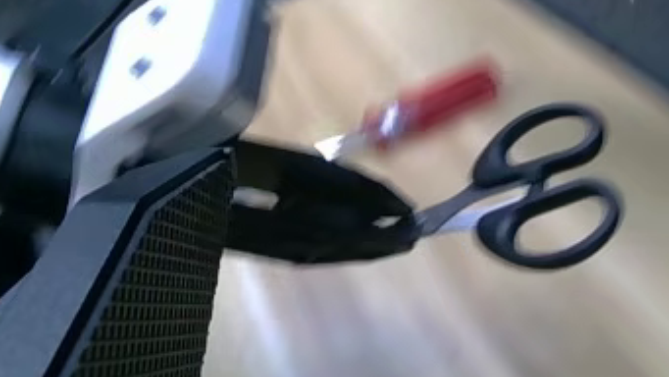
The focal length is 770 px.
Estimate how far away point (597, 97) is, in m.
0.414
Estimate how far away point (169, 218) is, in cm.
8.0
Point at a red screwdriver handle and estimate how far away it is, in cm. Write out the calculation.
Position in the image: (467, 89)
Edges: (366, 133), (495, 75)
Span in the image = √((495 − 366)² + (133 − 75)²) = 141 px
True span ≈ 8.0 cm
Depth = focal length × true span ÷ span in the image = 770 × 8.0 ÷ 141 = 43.7 cm
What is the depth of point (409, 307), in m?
0.339
